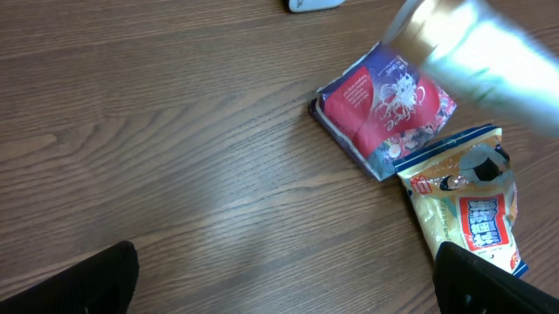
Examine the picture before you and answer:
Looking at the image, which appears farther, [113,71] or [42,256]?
[113,71]

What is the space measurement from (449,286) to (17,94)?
0.386 m

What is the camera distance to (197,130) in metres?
0.316

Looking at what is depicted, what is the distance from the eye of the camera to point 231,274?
29.3cm

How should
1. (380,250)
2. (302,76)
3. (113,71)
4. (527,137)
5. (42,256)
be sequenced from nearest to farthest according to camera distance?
(42,256) → (113,71) → (380,250) → (302,76) → (527,137)

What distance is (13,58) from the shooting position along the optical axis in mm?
288

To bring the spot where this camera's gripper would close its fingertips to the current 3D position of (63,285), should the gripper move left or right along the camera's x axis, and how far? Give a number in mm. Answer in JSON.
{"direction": "left", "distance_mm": 51}

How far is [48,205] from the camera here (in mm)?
269

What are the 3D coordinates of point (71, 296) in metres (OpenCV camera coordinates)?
(-0.051, 0.034, 0.068)

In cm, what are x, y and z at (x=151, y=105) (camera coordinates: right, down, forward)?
(-14.2, -5.7, 31.0)

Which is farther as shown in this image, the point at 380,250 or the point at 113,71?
the point at 380,250

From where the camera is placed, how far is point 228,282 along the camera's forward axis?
29.1cm

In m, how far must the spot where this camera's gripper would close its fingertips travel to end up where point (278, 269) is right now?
0.227

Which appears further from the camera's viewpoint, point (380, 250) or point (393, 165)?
point (380, 250)

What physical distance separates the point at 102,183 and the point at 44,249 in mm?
75

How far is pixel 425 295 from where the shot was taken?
339mm

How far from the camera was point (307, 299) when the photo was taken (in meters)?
0.306

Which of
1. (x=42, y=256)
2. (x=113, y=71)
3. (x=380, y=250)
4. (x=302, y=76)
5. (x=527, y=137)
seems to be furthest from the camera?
(x=527, y=137)

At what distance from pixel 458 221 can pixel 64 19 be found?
0.496 m

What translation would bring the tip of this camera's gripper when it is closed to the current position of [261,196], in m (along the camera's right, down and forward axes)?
(-0.021, 0.010, 0.222)

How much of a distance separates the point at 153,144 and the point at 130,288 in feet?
0.768

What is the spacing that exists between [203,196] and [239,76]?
0.148 metres

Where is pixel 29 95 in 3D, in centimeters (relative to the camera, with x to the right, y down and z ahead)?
(-25.5, -6.3, 28.4)

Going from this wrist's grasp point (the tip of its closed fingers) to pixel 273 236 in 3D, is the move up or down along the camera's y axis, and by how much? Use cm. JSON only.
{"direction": "down", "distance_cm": 5.3}

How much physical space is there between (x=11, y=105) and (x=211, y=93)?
0.639 feet

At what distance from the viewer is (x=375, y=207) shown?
0.347m

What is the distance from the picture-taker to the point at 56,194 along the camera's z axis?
0.272m
